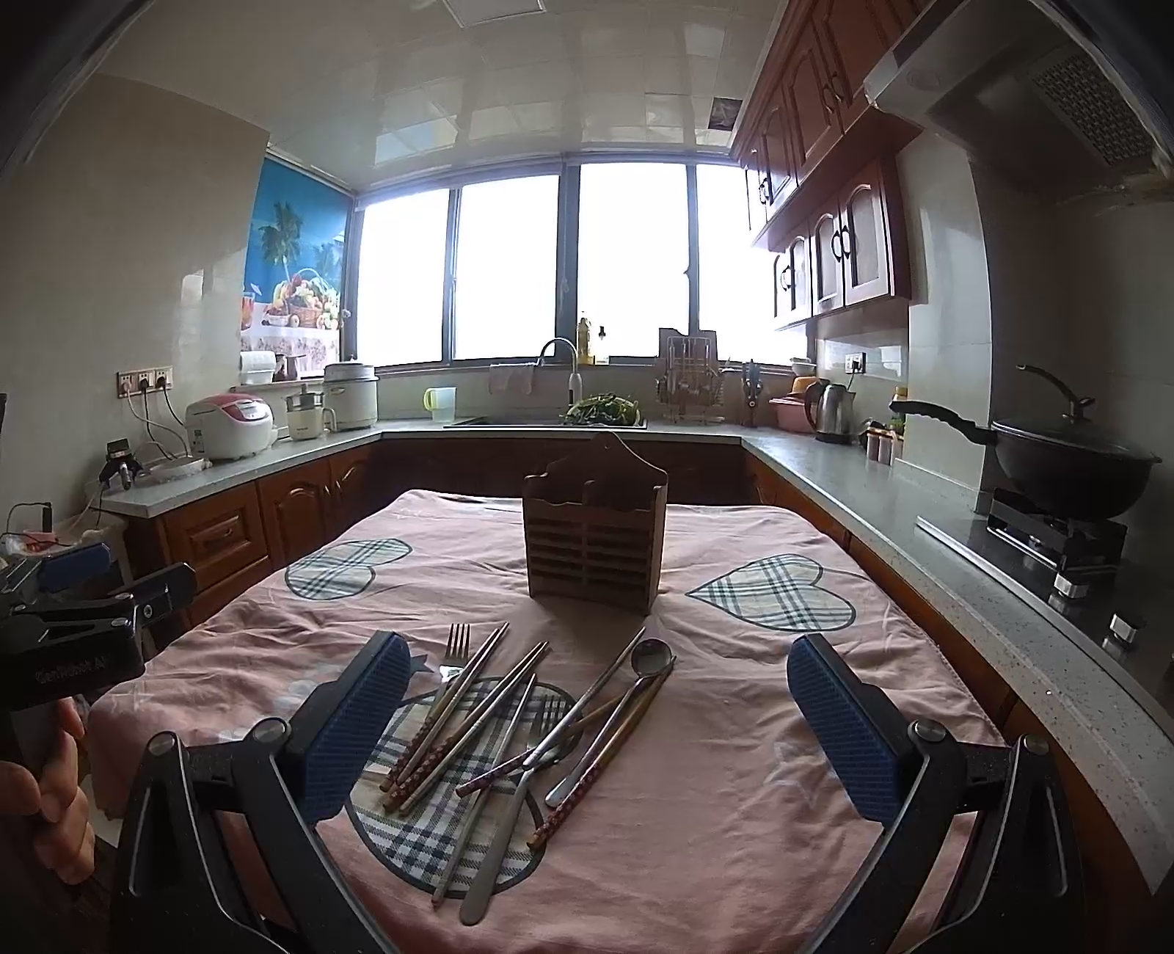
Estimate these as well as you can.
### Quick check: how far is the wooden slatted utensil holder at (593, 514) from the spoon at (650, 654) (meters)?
0.161 meters

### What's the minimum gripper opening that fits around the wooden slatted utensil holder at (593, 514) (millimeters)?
152 millimeters

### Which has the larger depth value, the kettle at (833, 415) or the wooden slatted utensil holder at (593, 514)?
The kettle

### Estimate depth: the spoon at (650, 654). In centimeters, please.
36.7 centimeters

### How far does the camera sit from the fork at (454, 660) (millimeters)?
381 millimeters

